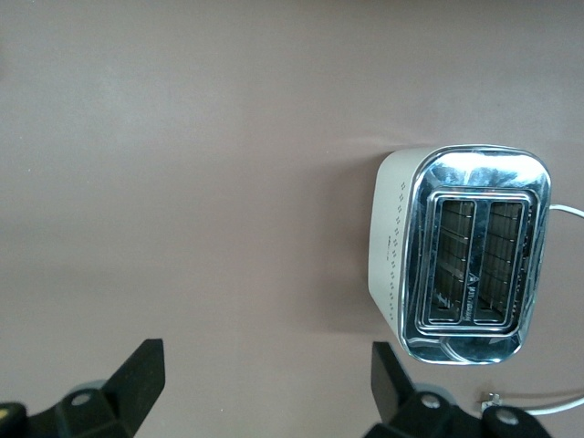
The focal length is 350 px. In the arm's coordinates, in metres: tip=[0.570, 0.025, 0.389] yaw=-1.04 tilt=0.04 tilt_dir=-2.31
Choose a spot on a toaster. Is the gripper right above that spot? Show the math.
Toaster: pixel (459, 216)
Spot straight below the gripper: (282, 221)
Offset right in the image ~ 0.197 m
Offset up in the image ~ 0.027 m
Image right, in the arm's axes = (cos(yaw), sin(yaw)) = (cos(-1.04), sin(-1.04)) = (0.506, -0.862)
Image up, in the arm's axes = (-sin(yaw), cos(yaw)) = (0.862, 0.506)
Move = offset right * image right + offset up * image up = 0.197 * (0.506, -0.862) + 0.027 * (0.862, 0.506) = (0.123, -0.156) m
New position = tip + move = (0.570, 0.025) + (0.123, -0.156) = (0.693, -0.131) m
Length of the move = sqrt(0.123**2 + (-0.156)**2) = 0.199 m
Lined up (within 0.02 m)? 0.199 >= 0.02, so no
